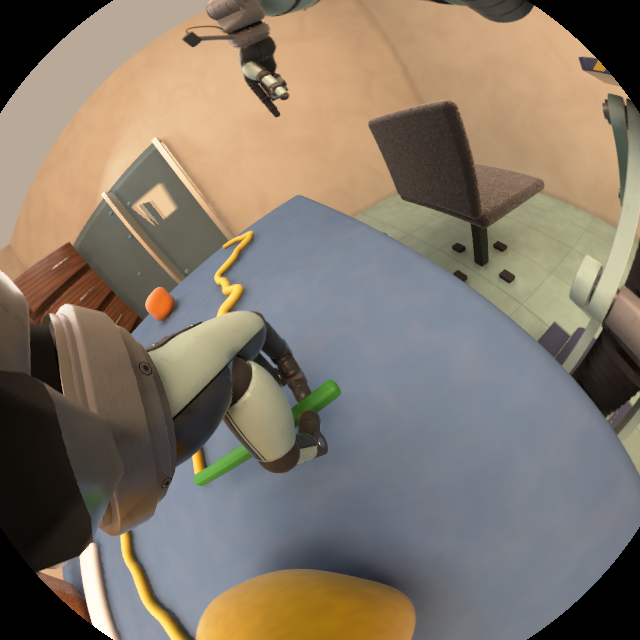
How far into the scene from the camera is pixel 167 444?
4.1 cm

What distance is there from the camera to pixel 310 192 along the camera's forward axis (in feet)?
6.665

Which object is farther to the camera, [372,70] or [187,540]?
[372,70]

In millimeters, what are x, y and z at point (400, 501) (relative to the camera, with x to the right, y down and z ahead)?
(63, 142, 133)

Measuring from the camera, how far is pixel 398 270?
0.310m

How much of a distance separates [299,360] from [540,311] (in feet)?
3.733

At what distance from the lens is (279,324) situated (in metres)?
0.364

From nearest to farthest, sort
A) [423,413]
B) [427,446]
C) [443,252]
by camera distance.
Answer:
[427,446], [423,413], [443,252]

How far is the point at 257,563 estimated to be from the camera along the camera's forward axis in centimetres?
12.8

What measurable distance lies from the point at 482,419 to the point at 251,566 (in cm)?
26.2

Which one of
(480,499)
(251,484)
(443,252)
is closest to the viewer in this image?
(480,499)

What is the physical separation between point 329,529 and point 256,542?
8.5 cm

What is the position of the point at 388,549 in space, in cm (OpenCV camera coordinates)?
(5.3, 17.6, 10.7)

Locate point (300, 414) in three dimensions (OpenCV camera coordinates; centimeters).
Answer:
(-1.4, 6.6, 15.0)

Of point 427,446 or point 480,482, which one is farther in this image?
point 427,446

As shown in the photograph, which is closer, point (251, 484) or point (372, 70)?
point (251, 484)

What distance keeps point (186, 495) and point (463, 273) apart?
1.382 metres

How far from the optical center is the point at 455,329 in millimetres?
209

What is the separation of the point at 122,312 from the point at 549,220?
387.4cm

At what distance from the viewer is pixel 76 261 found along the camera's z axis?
4.341 ft

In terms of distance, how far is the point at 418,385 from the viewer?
194mm

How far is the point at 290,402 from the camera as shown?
0.253 metres

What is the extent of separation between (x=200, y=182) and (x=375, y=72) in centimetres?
213.8
